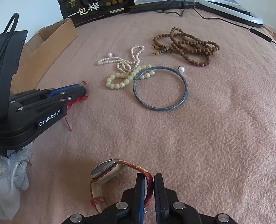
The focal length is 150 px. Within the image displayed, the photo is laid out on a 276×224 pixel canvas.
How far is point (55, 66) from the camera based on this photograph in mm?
287

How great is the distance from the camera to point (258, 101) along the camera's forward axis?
0.156 metres

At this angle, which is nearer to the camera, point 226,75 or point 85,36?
point 226,75

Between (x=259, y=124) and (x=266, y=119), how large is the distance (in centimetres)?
1.8

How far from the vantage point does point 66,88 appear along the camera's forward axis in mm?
186

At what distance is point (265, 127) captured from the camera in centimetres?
13.5

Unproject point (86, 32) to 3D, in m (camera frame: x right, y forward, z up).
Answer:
(-0.147, 0.359, 0.233)

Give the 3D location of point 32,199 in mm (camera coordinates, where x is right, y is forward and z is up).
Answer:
(-150, 136, -111)

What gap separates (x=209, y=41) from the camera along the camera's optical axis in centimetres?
22.3

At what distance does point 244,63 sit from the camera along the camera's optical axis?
7.82 inches

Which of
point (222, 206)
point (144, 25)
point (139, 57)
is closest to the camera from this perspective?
point (222, 206)

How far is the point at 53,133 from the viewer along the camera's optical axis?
0.602ft

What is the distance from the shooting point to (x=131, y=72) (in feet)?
0.699

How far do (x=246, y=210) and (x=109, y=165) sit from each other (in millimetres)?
147

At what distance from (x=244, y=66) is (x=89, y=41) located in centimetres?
33.1

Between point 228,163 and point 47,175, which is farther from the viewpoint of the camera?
point 47,175

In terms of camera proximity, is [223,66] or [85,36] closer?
[223,66]

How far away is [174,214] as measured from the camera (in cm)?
6.3

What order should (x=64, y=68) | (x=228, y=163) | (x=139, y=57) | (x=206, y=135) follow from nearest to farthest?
(x=228, y=163), (x=206, y=135), (x=139, y=57), (x=64, y=68)

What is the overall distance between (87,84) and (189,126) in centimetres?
16.6

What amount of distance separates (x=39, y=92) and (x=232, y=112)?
25.6 centimetres

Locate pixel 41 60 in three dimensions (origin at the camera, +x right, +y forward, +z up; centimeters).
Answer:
(-21.1, 25.7, 12.4)

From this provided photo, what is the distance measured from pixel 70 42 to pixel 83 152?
0.326m
